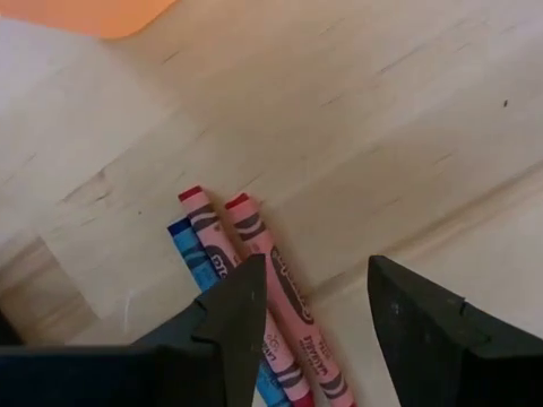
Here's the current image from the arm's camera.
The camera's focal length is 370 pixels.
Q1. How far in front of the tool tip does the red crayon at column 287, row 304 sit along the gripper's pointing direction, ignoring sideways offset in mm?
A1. 5 mm

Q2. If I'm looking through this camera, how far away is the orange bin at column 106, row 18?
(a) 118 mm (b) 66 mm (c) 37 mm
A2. (a) 118 mm

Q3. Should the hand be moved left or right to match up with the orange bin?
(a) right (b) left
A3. (b) left

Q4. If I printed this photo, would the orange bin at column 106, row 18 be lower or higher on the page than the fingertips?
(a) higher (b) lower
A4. (a) higher

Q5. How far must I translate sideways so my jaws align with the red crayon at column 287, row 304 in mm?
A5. 9 mm to the left

